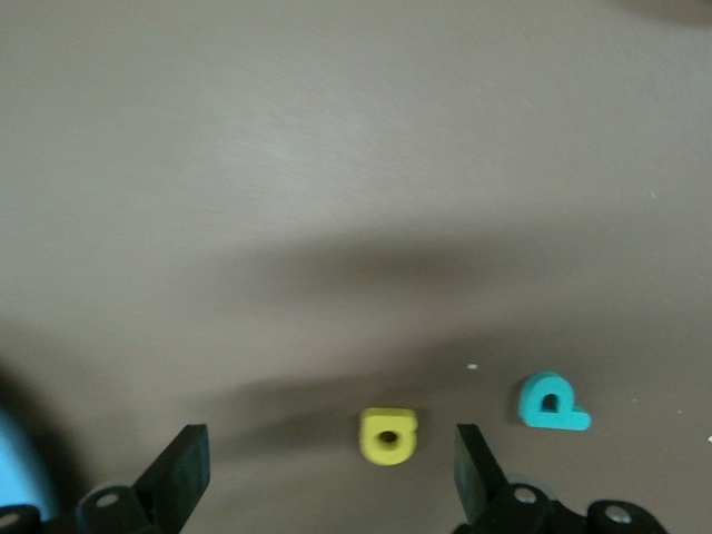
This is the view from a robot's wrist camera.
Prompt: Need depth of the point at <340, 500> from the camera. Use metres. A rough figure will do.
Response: Approximately 0.21 metres.

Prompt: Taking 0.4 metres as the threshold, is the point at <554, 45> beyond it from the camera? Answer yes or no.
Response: no

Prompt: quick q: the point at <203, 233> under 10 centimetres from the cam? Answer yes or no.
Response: no

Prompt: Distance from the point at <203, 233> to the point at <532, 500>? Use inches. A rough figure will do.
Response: The distance is about 6 inches.

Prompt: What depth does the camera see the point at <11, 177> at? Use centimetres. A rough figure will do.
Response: Looks like 19 centimetres.

